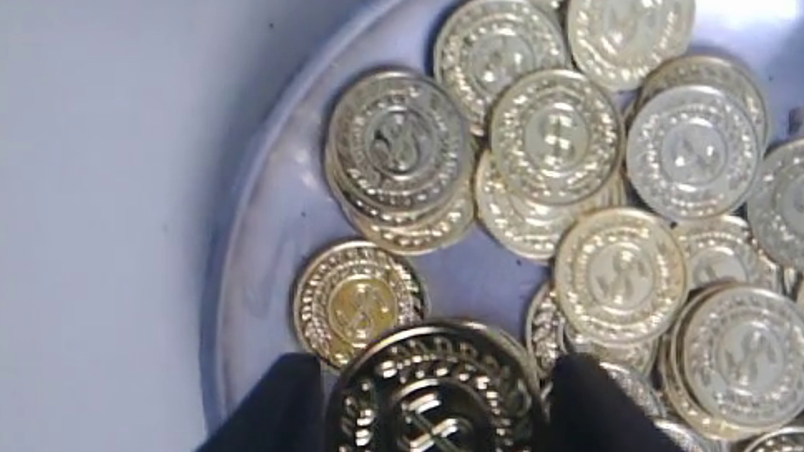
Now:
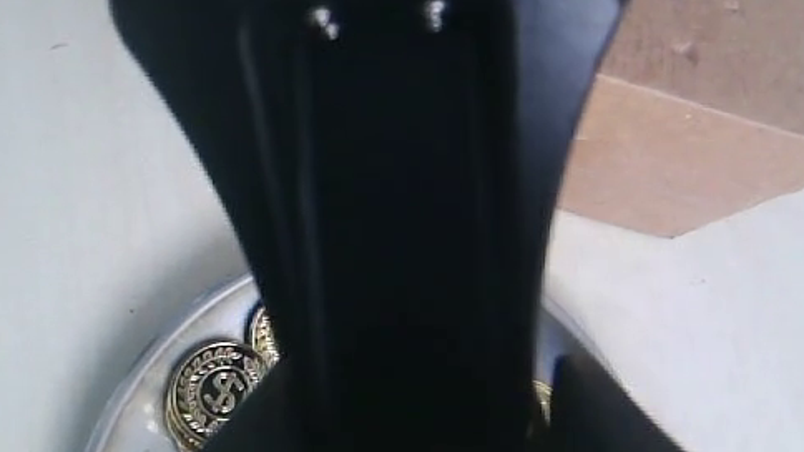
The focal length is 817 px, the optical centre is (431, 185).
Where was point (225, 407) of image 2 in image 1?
[402, 163]
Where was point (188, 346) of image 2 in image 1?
[350, 75]
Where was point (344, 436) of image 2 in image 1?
moved
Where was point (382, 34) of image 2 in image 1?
moved
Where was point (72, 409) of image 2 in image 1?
[206, 155]
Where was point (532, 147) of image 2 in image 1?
moved
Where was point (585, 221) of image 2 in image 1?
out of view
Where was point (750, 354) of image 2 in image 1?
out of view
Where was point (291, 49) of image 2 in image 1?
moved
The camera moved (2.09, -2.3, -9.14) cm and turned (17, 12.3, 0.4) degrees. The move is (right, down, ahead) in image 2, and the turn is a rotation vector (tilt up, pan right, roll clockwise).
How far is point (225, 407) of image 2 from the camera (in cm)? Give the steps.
Match in image 1: (402, 163)
Lens distortion: small
Corrected for the turn = (402, 163) rotated by (-17, -12.3, -0.4) degrees = (217, 416)
Parallax in y = 416 - 407 = 9 px, too small to triangulate
Depth by eye ≈ 27.7 cm
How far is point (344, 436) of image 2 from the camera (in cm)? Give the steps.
Match in image 1: it moved, so can't triangulate
Depth by eye ≈ 9.6 cm
